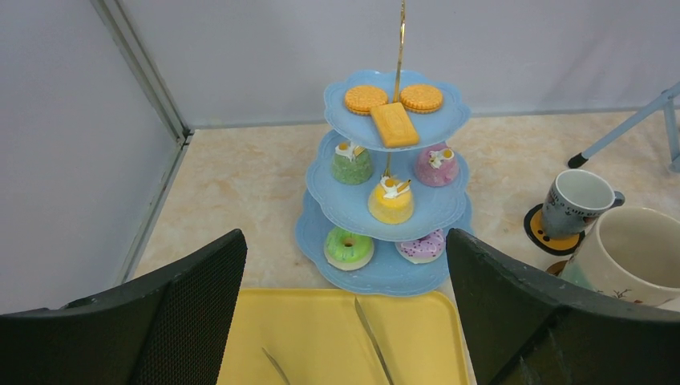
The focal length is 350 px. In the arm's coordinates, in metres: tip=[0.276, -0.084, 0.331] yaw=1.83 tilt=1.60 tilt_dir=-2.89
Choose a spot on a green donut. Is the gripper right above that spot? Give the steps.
Green donut: at (348, 248)
Spot straight below the gripper: below the picture
Offset right in the picture ~ -0.008 m
Offset up in the picture ~ 0.171 m
Picture right, in the arm's axes = (cos(yaw), sin(yaw)) = (cos(1.83), sin(1.83)) = (-0.256, 0.967)
Picture up, in the arm's axes = (-sin(yaw), cos(yaw)) = (-0.967, -0.256)
Move = offset right * picture right + offset up * picture up = -0.008 * (-0.256, 0.967) + 0.171 * (-0.967, -0.256) = (-0.163, -0.052) m
Target = tip + move = (0.276, -0.084) + (-0.163, -0.052) = (0.113, -0.136) m
Length of the move = sqrt((-0.163)**2 + (-0.052)**2) = 0.171 m
Lined up (within 0.02 m)? 0.171 >= 0.02, so no
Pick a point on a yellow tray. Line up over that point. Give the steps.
Yellow tray: at (301, 322)
Spot straight below the gripper: below the picture
Offset right in the picture ~ -0.070 m
Offset up in the picture ~ 0.086 m
Picture right, in the arm's axes = (cos(yaw), sin(yaw)) = (cos(1.83), sin(1.83)) = (-0.256, 0.967)
Picture up, in the arm's axes = (-sin(yaw), cos(yaw)) = (-0.967, -0.256)
Move = offset right * picture right + offset up * picture up = -0.070 * (-0.256, 0.967) + 0.086 * (-0.967, -0.256) = (-0.065, -0.090) m
Target = tip + move = (0.276, -0.084) + (-0.065, -0.090) = (0.211, -0.174) m
Length of the move = sqrt((-0.065)**2 + (-0.090)**2) = 0.111 m
Lined up before the move (within 0.02 m)? 0.111 >= 0.02, so no
